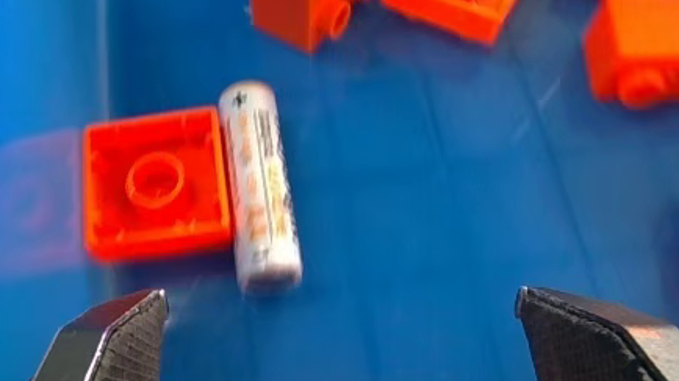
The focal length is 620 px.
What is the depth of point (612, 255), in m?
0.146
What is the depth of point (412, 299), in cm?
14.5
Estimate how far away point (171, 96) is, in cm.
16.8
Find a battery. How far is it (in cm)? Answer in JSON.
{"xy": [268, 252], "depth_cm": 13.5}
